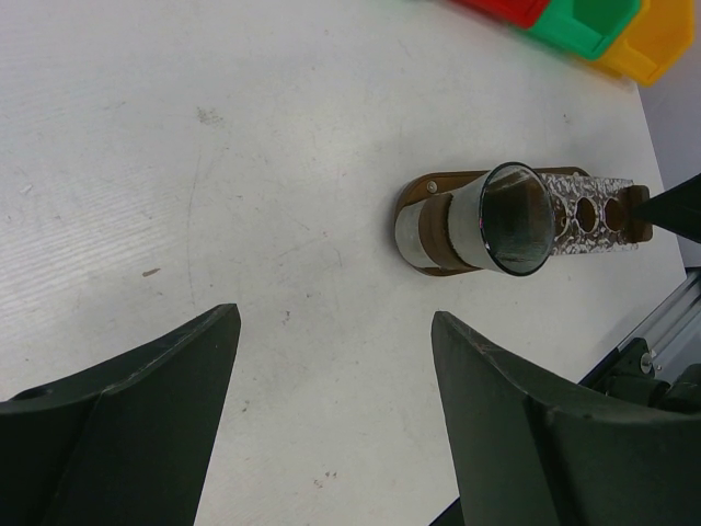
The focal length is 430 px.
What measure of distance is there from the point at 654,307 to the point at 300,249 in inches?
22.79

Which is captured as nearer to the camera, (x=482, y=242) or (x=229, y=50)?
(x=482, y=242)

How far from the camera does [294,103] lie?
0.373 metres

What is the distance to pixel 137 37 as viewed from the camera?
315mm

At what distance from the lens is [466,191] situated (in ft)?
1.027

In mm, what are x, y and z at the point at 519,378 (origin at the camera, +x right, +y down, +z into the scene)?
(35, 22, 87)

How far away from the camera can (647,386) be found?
524mm

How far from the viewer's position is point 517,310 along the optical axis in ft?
1.648

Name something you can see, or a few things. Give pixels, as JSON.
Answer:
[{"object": "lone clear cup", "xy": [515, 219]}]

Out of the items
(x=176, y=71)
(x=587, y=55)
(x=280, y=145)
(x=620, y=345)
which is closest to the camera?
(x=176, y=71)

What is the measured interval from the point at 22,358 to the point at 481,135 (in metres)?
0.462

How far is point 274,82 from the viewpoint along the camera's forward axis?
0.364 m

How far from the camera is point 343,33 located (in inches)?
15.63

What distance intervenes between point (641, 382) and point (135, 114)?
24.59 inches

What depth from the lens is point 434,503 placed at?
44.2cm

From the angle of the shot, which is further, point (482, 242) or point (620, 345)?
point (620, 345)

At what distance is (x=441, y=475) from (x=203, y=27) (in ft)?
1.547

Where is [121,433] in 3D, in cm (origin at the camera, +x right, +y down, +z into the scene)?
(-4.0, 2.9, 7.6)
